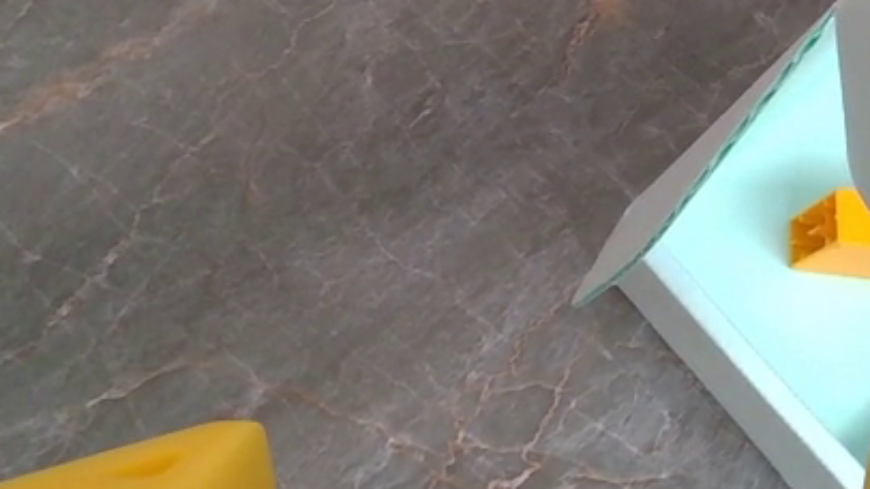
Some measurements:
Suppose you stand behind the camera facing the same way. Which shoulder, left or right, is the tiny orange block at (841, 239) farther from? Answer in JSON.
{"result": "left"}

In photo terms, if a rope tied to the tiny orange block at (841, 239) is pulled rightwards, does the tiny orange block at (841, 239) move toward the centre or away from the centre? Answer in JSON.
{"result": "away from the centre"}

